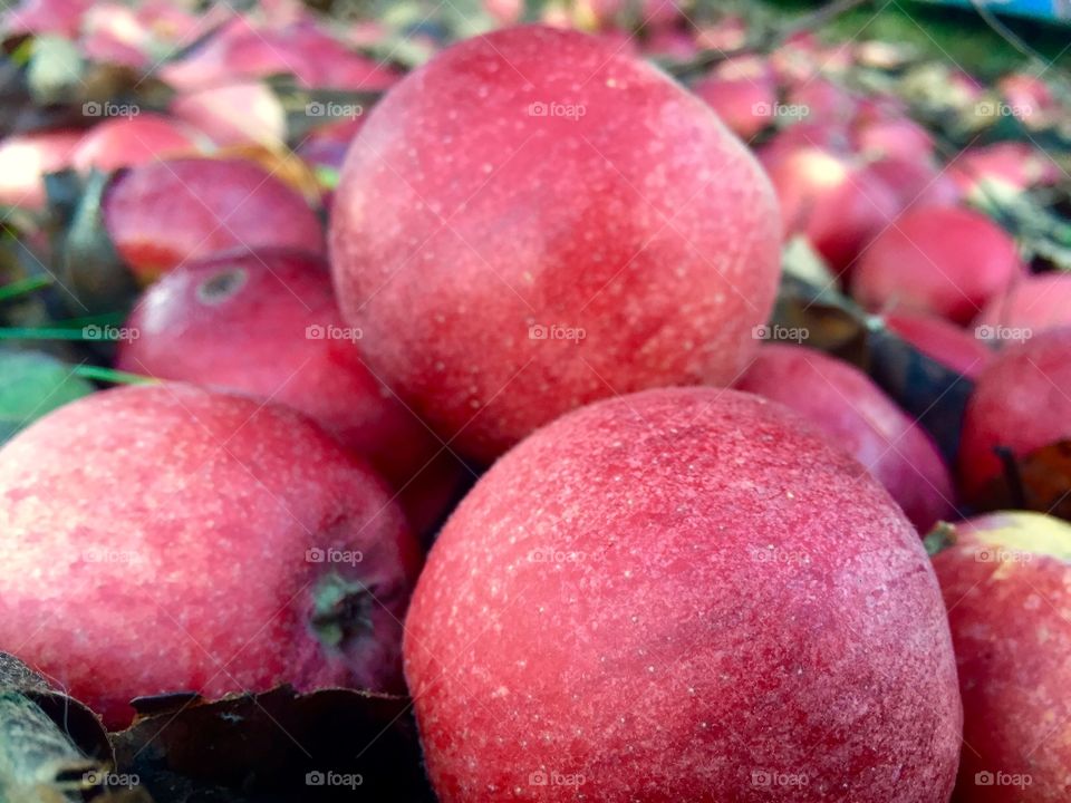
For a 4 centimeters opening, is the red apple near 548,234 narrow enough?
=> No
i need the depth for the red apple near 548,234
=> Roughly 21.1 centimeters
